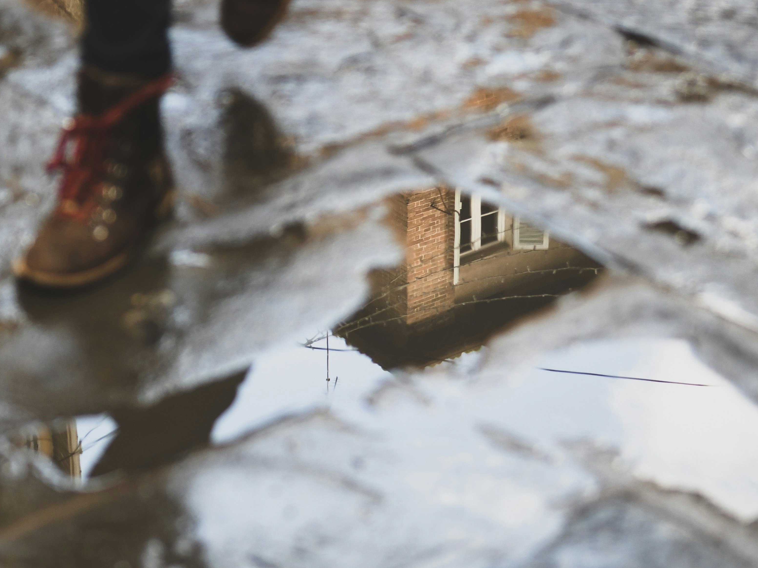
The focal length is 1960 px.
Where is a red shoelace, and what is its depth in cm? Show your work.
Pixel: (91, 151)
Endpoints: (57, 212), (163, 76)
Size in the image = √((163 - 57)² + (212 - 76)²) = 172 px
Real size ≈ 18.8 cm
Distance from the camera = focal length · real size / size in the image = 1960 · 18.8 / 172 = 214.2 cm
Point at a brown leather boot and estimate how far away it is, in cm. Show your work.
Pixel: (103, 183)
Endpoints: (67, 287), (141, 78)
Size in the image = √((141 - 67)² + (287 - 78)²) = 222 px
Real size ≈ 24.0 cm
Distance from the camera = focal length · real size / size in the image = 1960 · 24.0 / 222 = 211.9 cm
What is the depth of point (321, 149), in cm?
231.5
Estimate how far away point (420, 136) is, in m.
2.333
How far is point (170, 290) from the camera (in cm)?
208.3
